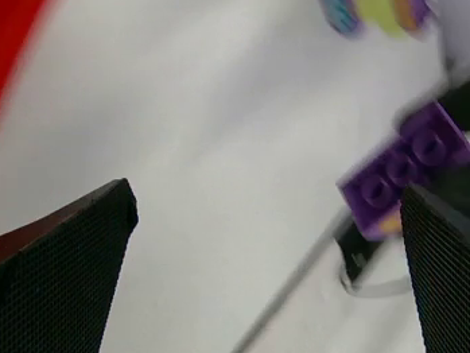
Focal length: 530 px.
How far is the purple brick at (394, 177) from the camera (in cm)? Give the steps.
Real size: about 6.1 cm
Edge pixels: (353, 214), (456, 125)
Apparent size = sqrt((456 - 353)^2 + (214 - 125)^2) = 136 px
Distance = focal length * real size / apparent size = 530 * 6.1 / 136 = 23.8 cm
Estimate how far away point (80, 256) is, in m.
0.114
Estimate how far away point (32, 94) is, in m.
0.307
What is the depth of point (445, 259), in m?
0.108
